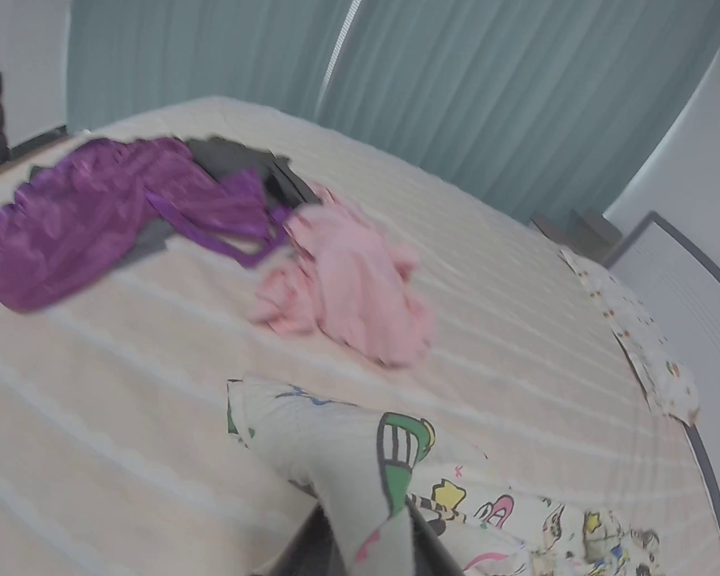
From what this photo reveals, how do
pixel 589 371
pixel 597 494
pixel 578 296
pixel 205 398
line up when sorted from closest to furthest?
pixel 205 398, pixel 597 494, pixel 589 371, pixel 578 296

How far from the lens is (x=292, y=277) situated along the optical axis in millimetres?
293

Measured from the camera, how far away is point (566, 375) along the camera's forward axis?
438mm

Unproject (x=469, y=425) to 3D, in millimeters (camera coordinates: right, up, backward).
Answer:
(123, -149, -281)

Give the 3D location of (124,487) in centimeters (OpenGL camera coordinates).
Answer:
(-16.7, -13.0, -13.3)

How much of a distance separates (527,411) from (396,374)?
0.203m

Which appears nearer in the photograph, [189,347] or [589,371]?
[189,347]

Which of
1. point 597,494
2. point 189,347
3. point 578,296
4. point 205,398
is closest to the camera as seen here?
point 205,398

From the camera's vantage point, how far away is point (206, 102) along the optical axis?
35.38 inches

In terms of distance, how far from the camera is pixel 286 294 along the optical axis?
0.936 ft

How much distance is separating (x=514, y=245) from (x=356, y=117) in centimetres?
95.1

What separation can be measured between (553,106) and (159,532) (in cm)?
181.2

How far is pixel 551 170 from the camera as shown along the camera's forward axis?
1.332m

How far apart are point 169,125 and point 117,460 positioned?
0.782 meters

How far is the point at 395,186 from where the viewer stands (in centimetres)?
80.2

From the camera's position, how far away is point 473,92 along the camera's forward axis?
1.170m

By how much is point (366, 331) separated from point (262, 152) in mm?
320

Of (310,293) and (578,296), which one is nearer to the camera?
(310,293)

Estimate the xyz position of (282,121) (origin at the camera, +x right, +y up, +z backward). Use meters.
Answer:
(-0.267, 0.591, -0.941)

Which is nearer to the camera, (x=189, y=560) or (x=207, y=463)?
(x=189, y=560)

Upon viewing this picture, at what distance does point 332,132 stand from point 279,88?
478 mm

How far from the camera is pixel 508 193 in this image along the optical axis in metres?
1.440

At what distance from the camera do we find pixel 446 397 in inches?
11.83
